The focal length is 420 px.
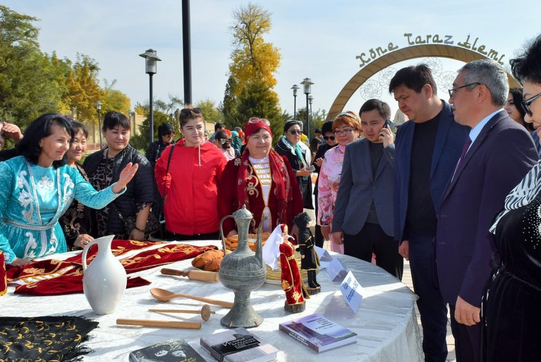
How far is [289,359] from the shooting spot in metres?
1.29

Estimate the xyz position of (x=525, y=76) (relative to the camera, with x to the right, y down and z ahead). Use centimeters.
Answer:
(77, -31, 122)

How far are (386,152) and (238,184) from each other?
1.16m

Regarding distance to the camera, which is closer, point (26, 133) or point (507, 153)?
point (507, 153)

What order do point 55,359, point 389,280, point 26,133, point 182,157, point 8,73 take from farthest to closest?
1. point 8,73
2. point 182,157
3. point 26,133
4. point 389,280
5. point 55,359

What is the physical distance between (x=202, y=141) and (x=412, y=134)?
5.98 feet

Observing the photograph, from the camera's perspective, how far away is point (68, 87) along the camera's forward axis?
36409mm

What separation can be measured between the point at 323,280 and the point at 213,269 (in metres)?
0.58

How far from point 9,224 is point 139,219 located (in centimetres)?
114

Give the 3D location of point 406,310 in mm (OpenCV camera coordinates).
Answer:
(554, 530, 1675)

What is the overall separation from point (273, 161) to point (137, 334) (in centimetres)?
203

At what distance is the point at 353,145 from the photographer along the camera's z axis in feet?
10.6

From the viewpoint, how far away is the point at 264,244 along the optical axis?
2.00 metres

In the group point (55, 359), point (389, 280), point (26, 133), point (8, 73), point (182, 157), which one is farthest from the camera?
point (8, 73)

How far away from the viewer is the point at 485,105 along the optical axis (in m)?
1.95

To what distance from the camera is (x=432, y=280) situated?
243 cm

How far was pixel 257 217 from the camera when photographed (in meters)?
3.27

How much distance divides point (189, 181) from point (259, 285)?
2175 mm

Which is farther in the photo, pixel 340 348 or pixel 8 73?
pixel 8 73

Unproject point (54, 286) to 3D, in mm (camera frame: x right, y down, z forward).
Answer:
(-1020, 499, 2025)

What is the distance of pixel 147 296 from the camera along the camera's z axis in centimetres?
190

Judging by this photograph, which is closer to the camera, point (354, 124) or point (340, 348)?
point (340, 348)

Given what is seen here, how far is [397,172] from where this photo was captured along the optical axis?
9.21 ft
